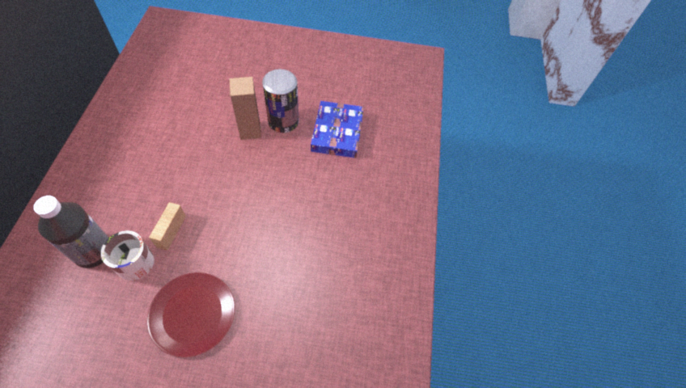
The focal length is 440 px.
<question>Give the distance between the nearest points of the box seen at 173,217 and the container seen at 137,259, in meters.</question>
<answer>approx. 0.01 m</answer>
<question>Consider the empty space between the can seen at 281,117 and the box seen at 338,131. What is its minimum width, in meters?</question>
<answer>approx. 0.04 m</answer>
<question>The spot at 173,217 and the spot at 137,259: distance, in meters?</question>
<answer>approx. 0.10 m</answer>
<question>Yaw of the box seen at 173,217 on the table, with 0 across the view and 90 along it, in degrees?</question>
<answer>approx. 74 degrees</answer>
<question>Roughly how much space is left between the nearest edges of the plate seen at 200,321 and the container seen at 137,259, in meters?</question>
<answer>approx. 0.04 m</answer>
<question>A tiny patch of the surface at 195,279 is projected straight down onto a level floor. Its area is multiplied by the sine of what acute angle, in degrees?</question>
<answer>approx. 71 degrees</answer>
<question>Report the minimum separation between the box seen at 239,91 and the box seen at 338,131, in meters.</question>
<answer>approx. 0.11 m</answer>
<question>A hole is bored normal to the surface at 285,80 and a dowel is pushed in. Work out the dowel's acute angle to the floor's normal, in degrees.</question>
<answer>approx. 0 degrees</answer>
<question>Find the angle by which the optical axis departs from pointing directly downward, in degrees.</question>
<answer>approx. 32 degrees</answer>
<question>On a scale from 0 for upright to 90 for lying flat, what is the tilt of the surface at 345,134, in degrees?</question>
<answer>approx. 90 degrees</answer>
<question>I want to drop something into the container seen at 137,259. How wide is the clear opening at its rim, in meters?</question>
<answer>approx. 0.06 m</answer>
